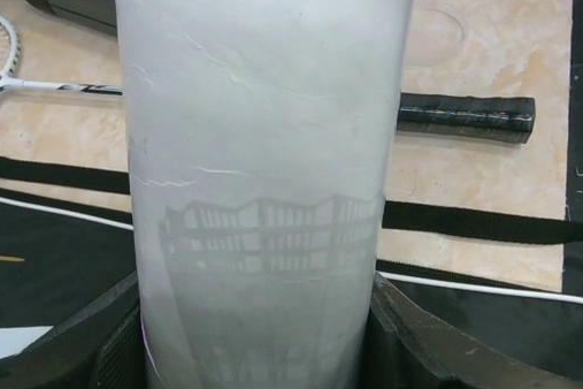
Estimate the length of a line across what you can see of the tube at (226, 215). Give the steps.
True size ≈ 4.8 cm
Endpoints: (133, 215), (381, 215)
Size in pixels = 381 − 133 = 248 px
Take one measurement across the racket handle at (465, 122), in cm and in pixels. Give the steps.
True size ≈ 2.6 cm
Endpoints: (465, 136), (466, 97)
Size in pixels = √((466 − 465)² + (136 − 97)²) = 39 px
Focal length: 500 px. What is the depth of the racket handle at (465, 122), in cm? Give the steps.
Distance = focal length × true size / size in pixels = 500 × 2.6 / 39 = 33.3 cm
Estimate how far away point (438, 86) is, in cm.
36.7
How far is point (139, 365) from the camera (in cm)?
10.6
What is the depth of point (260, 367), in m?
0.095
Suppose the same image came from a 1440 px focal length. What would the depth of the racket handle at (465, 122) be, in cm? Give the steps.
Distance = focal length × true size / size in pixels = 1440 × 2.6 / 39 = 96.0 cm
